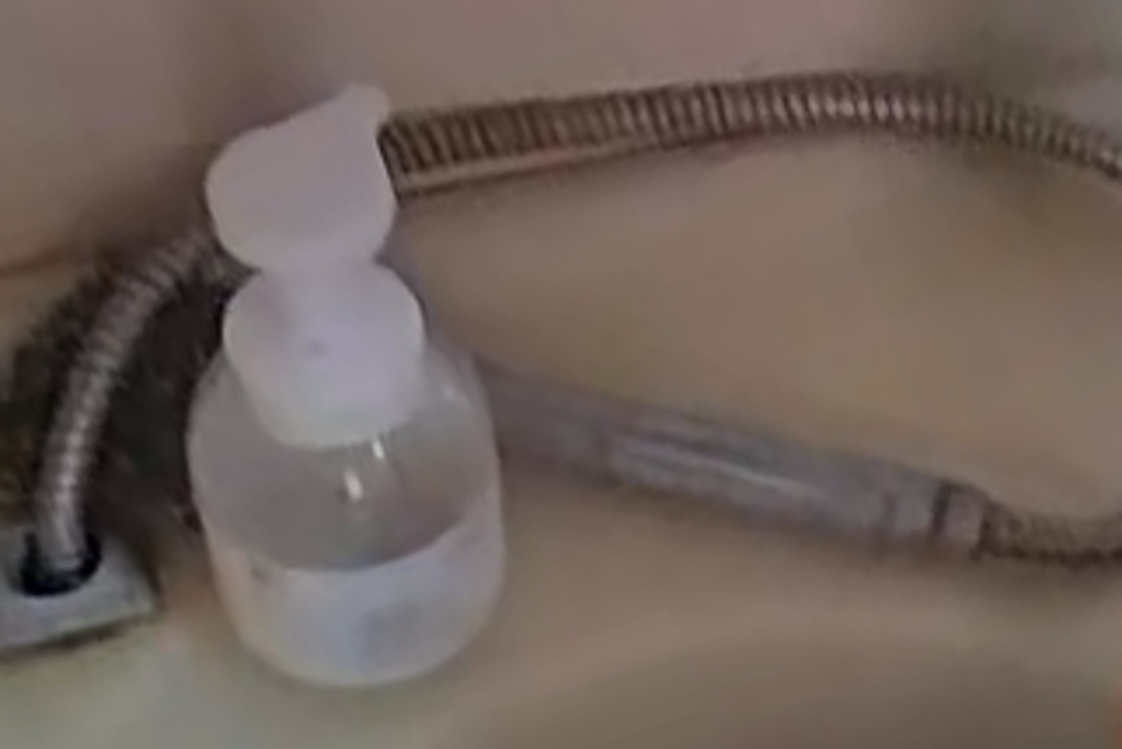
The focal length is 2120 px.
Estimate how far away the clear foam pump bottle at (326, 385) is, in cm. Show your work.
Edge pixels: (257, 128), (399, 680)
True size ≈ 12.8 cm
Apparent size = √((399 − 257)² + (680 − 128)²) = 570 px
Distance = focal length × true size ÷ apparent size = 2120 × 12.8 ÷ 570 = 47.6 cm
